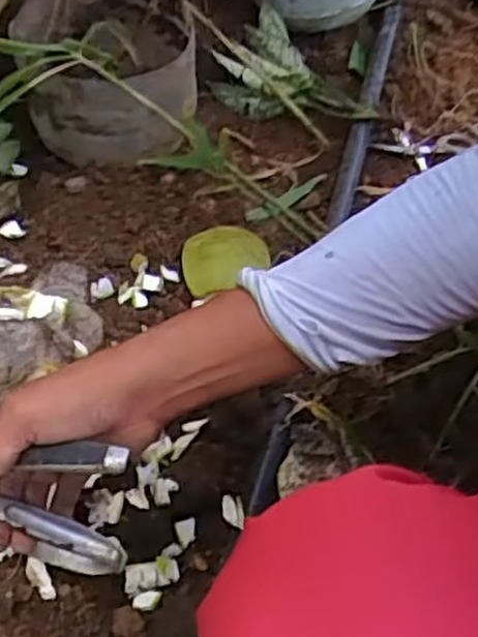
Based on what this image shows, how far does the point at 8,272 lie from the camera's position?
2.150ft

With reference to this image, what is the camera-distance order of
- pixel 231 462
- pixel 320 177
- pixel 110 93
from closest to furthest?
pixel 231 462 → pixel 110 93 → pixel 320 177

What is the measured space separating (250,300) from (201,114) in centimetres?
44.5

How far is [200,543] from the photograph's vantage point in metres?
0.586

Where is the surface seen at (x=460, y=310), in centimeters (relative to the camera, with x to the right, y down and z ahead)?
(11.6, -0.4, 41.6)

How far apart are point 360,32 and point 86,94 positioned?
0.374 m

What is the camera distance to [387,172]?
827 millimetres

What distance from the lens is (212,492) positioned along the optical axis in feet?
1.890

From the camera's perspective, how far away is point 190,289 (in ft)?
2.217

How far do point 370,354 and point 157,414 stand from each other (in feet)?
0.391

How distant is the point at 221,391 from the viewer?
426 mm

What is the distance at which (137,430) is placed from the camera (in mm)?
419

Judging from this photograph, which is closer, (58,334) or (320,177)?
(58,334)

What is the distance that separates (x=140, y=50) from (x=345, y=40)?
0.810 feet

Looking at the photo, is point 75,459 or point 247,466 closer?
point 75,459

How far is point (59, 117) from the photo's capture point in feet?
2.313

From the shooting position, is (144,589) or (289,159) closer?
(144,589)

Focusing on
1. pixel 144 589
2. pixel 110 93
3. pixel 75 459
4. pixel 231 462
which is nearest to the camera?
pixel 75 459

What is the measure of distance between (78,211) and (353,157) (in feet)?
0.935

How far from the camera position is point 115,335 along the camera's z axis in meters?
0.603

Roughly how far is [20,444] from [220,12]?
67.3 centimetres

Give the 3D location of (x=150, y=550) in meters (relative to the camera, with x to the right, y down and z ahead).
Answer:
(-0.066, 0.173, 0.571)

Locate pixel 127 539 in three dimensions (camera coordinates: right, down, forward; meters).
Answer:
(-0.083, 0.163, 0.566)
